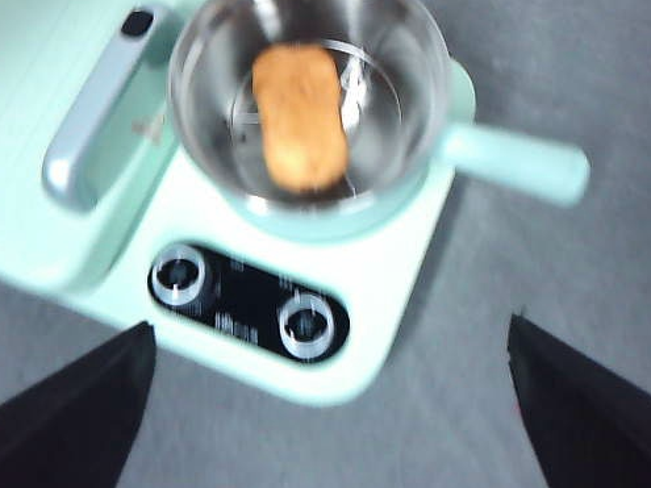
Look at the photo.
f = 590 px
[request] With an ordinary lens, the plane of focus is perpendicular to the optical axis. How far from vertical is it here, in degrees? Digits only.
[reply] 78
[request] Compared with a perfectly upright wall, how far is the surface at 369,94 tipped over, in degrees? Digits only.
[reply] 82
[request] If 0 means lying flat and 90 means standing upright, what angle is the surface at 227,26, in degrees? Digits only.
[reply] 55
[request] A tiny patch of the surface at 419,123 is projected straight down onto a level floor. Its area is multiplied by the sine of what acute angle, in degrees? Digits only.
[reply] 25
